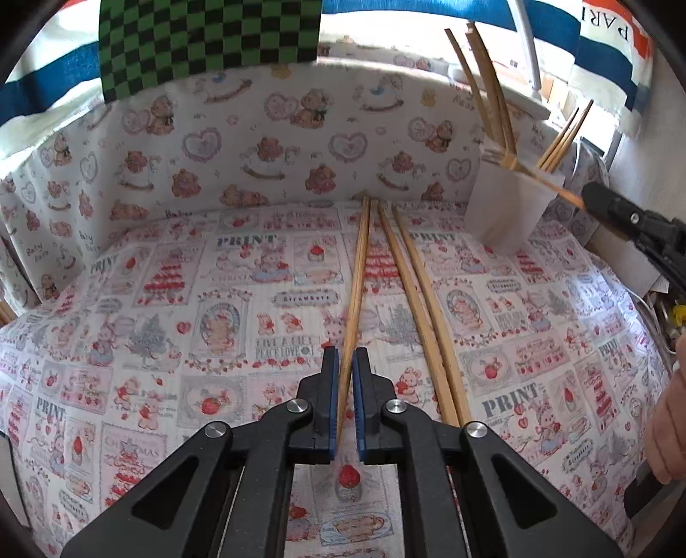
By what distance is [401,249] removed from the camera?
22.3 cm

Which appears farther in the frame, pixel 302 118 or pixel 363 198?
pixel 363 198

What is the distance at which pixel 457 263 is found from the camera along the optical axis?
0.220m

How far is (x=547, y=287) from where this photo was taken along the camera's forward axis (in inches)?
8.42

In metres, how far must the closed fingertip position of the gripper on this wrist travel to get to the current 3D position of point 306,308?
0.053

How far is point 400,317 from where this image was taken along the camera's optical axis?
0.574 ft

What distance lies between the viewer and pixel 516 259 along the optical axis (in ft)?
0.777

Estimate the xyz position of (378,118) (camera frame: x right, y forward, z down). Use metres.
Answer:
(0.033, 0.201, -0.151)

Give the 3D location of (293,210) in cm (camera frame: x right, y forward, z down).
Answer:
(-4.6, 24.4, -7.4)

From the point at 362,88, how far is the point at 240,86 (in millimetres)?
100

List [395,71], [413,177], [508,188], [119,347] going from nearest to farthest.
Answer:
1. [119,347]
2. [395,71]
3. [508,188]
4. [413,177]

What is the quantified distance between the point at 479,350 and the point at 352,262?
0.116 meters

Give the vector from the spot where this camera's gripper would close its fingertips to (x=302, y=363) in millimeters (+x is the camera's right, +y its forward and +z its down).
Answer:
(-22, 17, 10)

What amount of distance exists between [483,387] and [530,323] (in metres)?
0.086

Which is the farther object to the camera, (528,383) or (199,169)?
(199,169)

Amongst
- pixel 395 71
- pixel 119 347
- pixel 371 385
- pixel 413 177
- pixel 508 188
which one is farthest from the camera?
pixel 413 177

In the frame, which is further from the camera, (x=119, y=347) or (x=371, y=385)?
(x=119, y=347)

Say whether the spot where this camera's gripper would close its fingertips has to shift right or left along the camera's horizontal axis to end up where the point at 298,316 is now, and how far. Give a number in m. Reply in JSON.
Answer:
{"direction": "left", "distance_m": 0.028}

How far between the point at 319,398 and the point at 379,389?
0.071ft

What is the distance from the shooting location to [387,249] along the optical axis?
0.733 ft

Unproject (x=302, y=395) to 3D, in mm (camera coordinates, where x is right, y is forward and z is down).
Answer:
(-14, 86, 38)

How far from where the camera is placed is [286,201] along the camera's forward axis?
25.2cm

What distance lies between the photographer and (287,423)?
6.7 centimetres

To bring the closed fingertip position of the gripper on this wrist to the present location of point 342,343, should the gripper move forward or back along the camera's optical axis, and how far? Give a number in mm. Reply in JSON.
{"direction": "forward", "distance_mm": 28}

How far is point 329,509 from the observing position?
9.3cm

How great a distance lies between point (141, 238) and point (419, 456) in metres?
0.279

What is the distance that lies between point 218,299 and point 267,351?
55 millimetres
